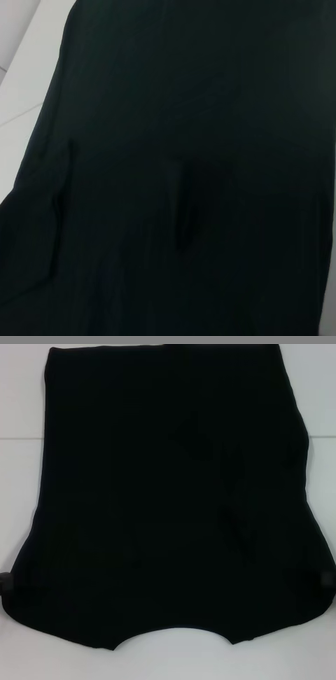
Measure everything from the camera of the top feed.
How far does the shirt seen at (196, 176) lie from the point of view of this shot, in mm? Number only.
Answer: 326
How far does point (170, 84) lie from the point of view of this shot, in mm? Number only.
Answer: 419
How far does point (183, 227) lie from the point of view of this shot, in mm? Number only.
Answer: 306
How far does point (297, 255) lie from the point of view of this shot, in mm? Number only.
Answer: 252
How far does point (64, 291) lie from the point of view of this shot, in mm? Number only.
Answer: 372
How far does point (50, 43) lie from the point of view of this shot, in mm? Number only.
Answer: 807
